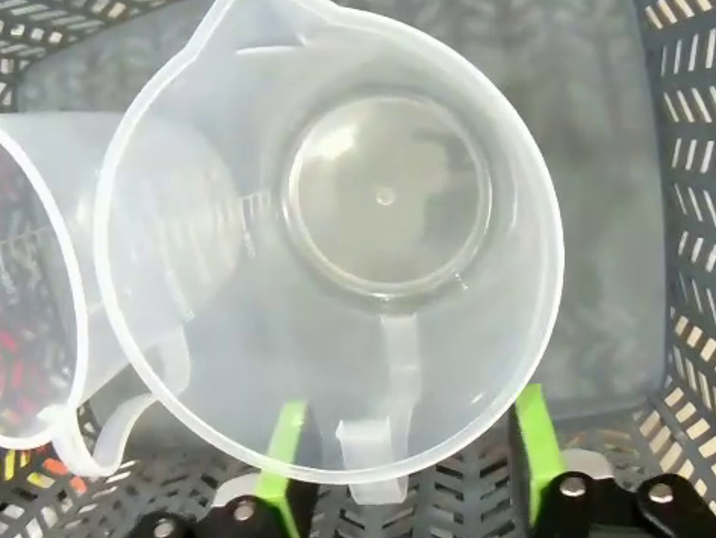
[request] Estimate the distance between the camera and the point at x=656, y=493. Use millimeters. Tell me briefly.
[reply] The depth at the point at x=656, y=493 is 90 millimeters.
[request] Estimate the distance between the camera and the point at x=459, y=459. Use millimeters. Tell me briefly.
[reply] The depth at the point at x=459, y=459 is 216 millimeters.
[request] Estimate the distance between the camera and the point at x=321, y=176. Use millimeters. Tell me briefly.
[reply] The depth at the point at x=321, y=176 is 213 millimeters.
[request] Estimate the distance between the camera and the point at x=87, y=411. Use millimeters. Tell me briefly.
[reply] The depth at the point at x=87, y=411 is 257 millimeters.
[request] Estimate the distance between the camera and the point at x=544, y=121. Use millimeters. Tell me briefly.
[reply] The depth at the point at x=544, y=121 is 192 millimeters.
